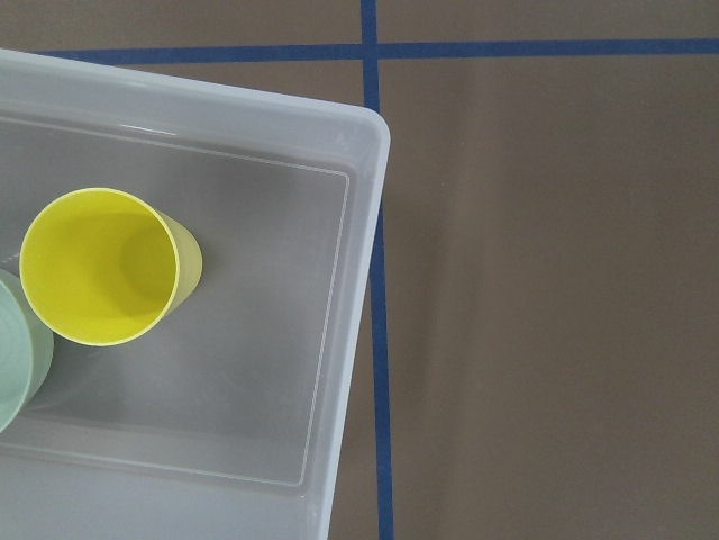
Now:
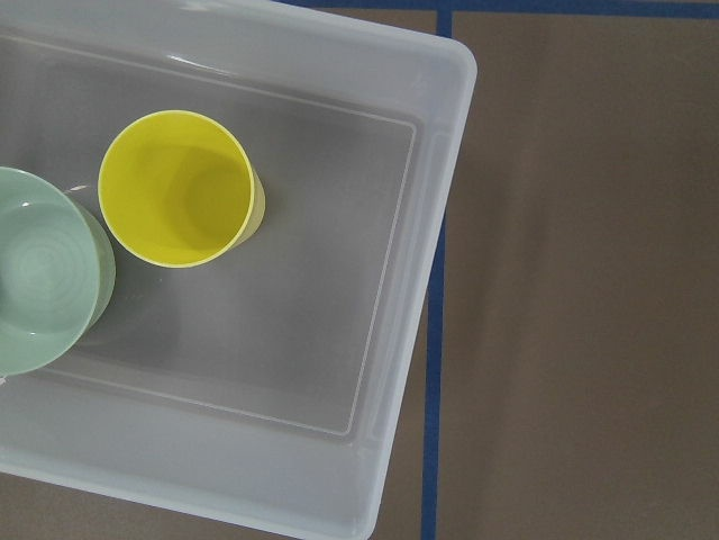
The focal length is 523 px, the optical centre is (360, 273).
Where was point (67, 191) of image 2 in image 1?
out of view
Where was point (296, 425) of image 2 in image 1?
[248, 480]
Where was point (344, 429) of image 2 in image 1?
[297, 480]
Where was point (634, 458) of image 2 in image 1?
[584, 486]
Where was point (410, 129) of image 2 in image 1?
[344, 179]
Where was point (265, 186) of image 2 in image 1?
[201, 243]
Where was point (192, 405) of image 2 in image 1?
[142, 468]
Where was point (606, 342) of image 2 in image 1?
[549, 375]
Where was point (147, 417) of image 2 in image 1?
[96, 485]
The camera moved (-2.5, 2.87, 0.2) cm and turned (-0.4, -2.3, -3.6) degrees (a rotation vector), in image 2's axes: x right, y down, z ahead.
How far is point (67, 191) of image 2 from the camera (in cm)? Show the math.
Match in image 1: out of view, so can't triangulate
Estimated depth ≈ 34.3 cm
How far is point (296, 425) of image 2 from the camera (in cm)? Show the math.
Match in image 1: (248, 480)
Lens distortion: small
Without the rotation = (248, 480) rotated by (0.4, 2.3, 3.6) degrees = (258, 467)
Shift in y = 467 - 425 = 42 px
Pixels from centre = 467 - 273 = 194 px
Depth = (focal length × move down - pixels from centre × move ahead) / shift = (523 × 2.87 - 194 × 0.2) / 42 = (1501.01 - 38.8) / 42 = 1462.21 / 42 = 34.8 cm
